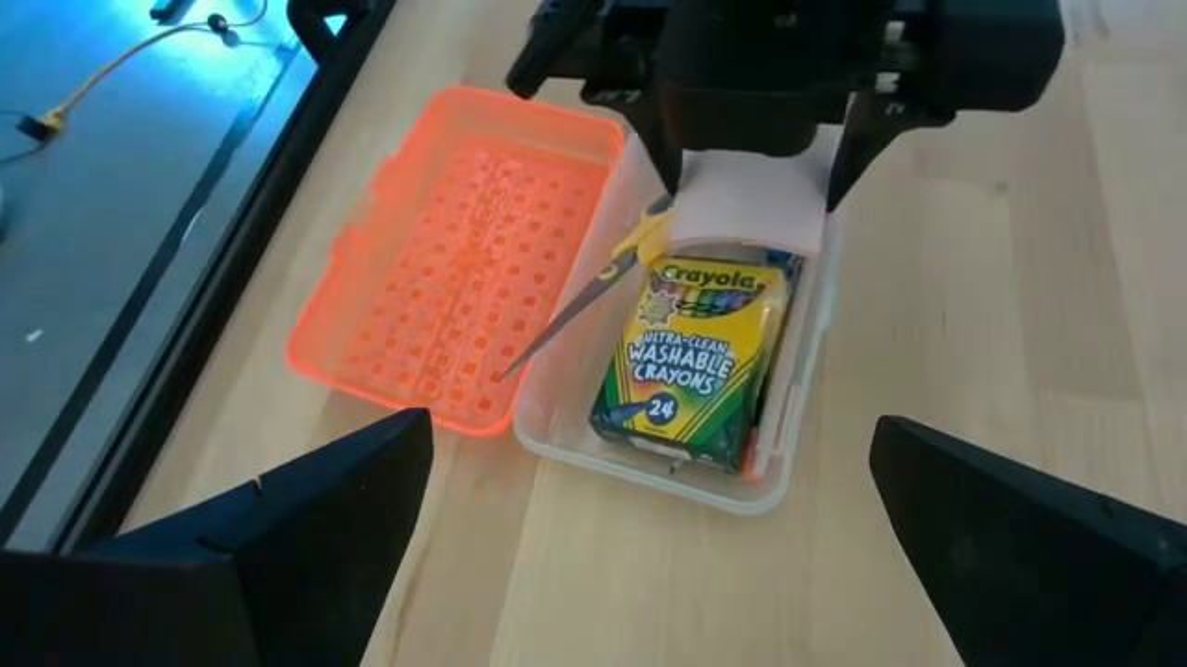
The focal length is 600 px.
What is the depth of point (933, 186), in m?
0.352
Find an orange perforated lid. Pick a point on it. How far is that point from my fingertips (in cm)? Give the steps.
Where the fingertips would meet: pixel (654, 444), depth ≈ 11.0 cm
Orange perforated lid: pixel (466, 251), depth ≈ 38.2 cm
Forward = object depth - fingertip depth = 38.2 - 11.0 = 27.2 cm
Right of the fingertips ≈ -9.4 cm
Down from the fingertips ≈ -7.6 cm
Distance = sqrt(forward^2 + right^2 + down^2) = sqrt(27.2^2 + (-9.4)^2 + (-7.6)^2) = 29.8 cm
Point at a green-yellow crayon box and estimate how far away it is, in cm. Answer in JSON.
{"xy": [690, 352], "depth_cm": 28.8}
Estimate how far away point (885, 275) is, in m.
0.332
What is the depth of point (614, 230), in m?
0.346
